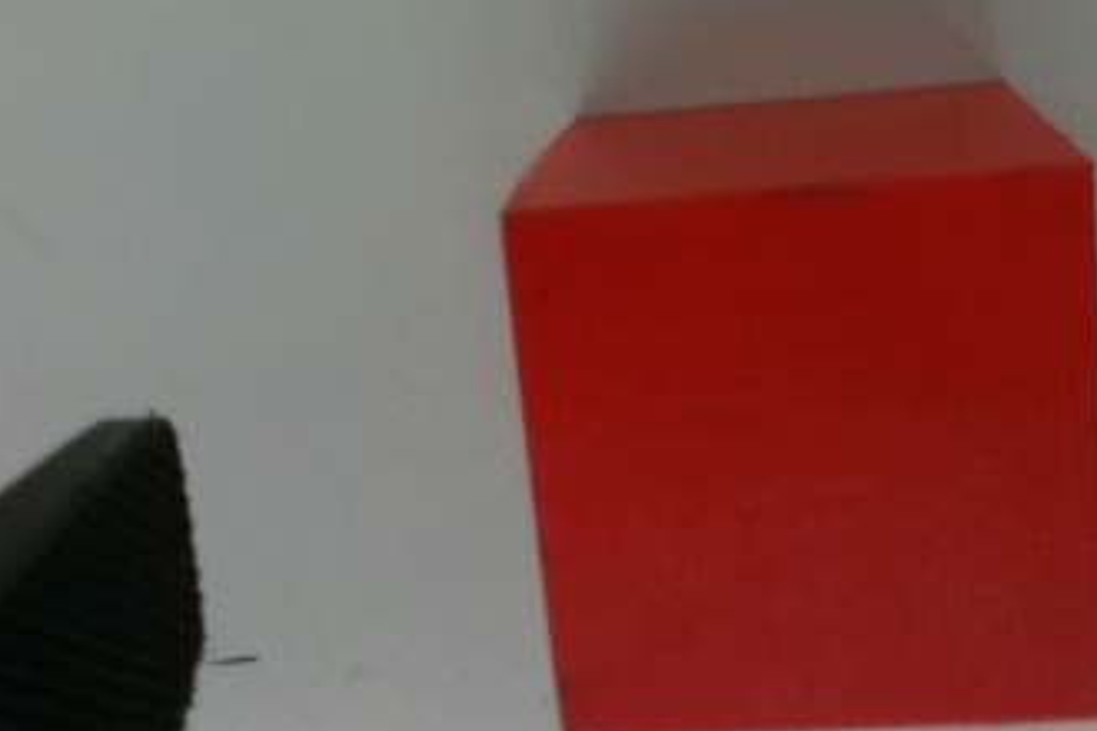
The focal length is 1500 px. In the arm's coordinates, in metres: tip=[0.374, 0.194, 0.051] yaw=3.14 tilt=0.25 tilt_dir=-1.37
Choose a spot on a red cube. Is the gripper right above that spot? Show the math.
Red cube: at (809, 284)
Going straight down, the gripper lands at: (700, 539)
Offset right in the picture ~ 0.009 m
Offset up in the picture ~ 0.022 m
Picture right, in the arm's axes = (cos(yaw), sin(yaw)) = (cos(3.14), sin(3.14)) = (-1.000, 0.002)
Picture up, in the arm's axes = (-sin(yaw), cos(yaw)) = (-0.002, -1.000)
Move = offset right * picture right + offset up * picture up = 0.009 * (-1.000, 0.002) + 0.022 * (-0.002, -1.000) = (-0.009, -0.022) m
New position = tip + move = (0.374, 0.194) + (-0.009, -0.022) = (0.365, 0.172) m
Distance to move = sqrt((-0.009)**2 + (-0.022)**2) = 0.024 m
Lined up (within 0.02 m)? 0.024 >= 0.02, so no
